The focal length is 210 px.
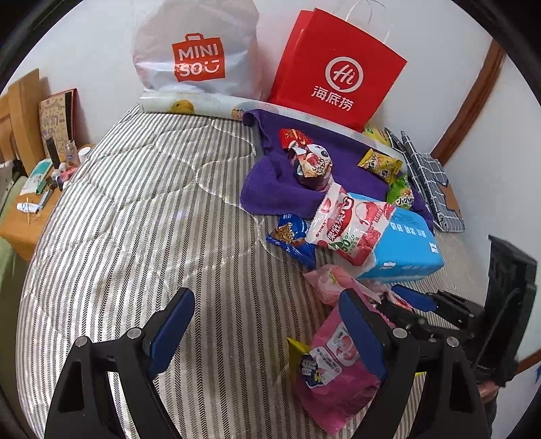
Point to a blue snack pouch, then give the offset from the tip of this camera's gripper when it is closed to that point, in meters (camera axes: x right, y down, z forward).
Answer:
(292, 238), offset (0.026, -0.031, 0.071)

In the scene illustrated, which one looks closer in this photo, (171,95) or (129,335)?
(129,335)

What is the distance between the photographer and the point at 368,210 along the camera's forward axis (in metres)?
0.164

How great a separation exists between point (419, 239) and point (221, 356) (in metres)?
0.238

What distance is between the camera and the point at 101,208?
165mm

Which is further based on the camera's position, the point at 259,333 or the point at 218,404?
the point at 259,333

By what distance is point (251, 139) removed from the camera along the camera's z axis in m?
0.314

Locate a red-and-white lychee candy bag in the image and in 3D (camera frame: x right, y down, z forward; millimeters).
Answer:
(348,226), at (70, -7, 169)

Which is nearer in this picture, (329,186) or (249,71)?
(329,186)

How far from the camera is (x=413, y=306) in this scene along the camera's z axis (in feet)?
0.599

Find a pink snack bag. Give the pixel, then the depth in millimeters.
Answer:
(335, 371), 102 millimeters

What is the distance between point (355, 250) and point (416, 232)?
0.111 metres

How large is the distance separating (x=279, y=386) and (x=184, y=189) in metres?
0.211

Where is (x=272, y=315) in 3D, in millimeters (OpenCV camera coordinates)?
(4, 66, 162)

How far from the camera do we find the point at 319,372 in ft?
0.361

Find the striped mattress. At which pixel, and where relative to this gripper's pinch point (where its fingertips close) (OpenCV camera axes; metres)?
[142,216], offset (-0.122, -0.052, 0.047)

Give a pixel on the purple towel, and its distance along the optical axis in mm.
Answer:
(271, 189), 201 mm

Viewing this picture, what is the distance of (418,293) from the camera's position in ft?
0.587

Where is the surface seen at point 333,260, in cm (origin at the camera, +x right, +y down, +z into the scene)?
(7.3, 2.8, 21.7)

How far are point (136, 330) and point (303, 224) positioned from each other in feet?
0.598

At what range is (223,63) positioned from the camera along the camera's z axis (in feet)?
0.841

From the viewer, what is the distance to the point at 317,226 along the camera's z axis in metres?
0.200
